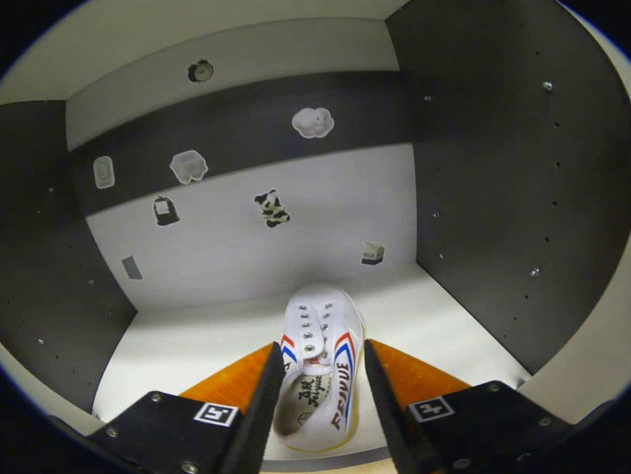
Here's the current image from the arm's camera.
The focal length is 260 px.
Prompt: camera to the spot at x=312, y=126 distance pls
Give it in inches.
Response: Estimated at 10.6 inches.

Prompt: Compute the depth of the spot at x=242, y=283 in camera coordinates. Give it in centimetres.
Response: The camera is 35.8 centimetres from the spot at x=242, y=283.

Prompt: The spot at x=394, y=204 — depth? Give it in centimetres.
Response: Somewhere near 33.6 centimetres.

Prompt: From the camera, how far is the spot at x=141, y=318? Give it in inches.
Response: 14.0 inches from the camera.

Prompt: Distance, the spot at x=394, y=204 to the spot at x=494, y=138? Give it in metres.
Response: My estimate is 0.187 metres.

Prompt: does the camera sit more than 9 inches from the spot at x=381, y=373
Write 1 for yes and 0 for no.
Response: 0

